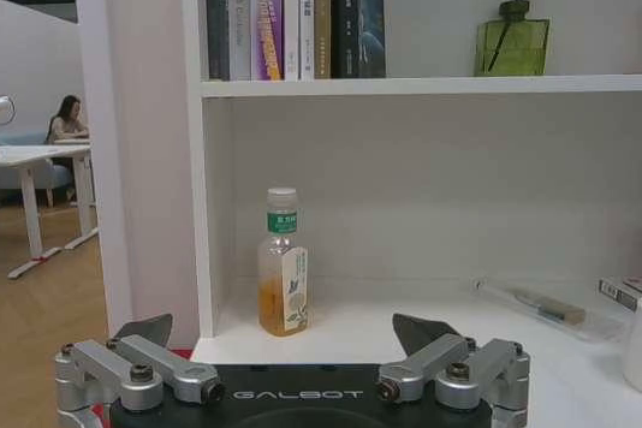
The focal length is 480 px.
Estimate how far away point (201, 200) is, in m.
0.599
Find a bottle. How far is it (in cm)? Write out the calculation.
Location: (283, 261)
Endpoints: (259, 262), (307, 262)
Size in the image = 307 - 259 = 48 px
True size ~ 6.6 cm
Distance from the camera = focal length * true size / size in the image = 480 * 6.6 / 48 = 66.0 cm
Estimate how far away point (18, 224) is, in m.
4.251
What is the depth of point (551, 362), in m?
0.586
